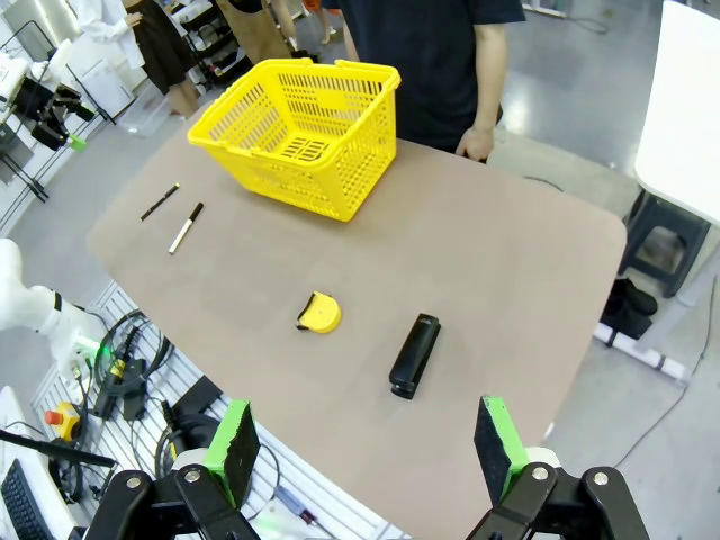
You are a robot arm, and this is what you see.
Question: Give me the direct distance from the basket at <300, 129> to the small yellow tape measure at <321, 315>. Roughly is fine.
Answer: A string stretched from the basket at <300, 129> to the small yellow tape measure at <321, 315> would measure 19in.

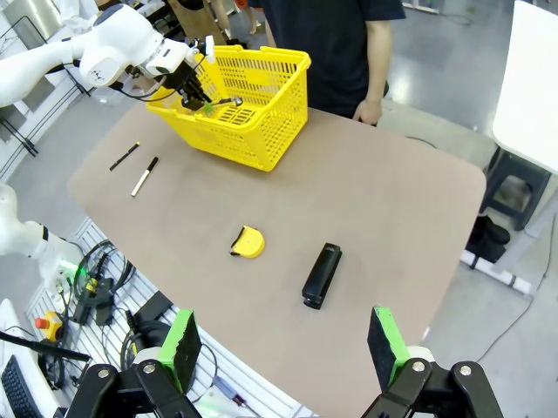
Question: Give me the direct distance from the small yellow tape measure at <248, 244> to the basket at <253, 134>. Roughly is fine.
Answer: A string stretched from the small yellow tape measure at <248, 244> to the basket at <253, 134> would measure 8in.

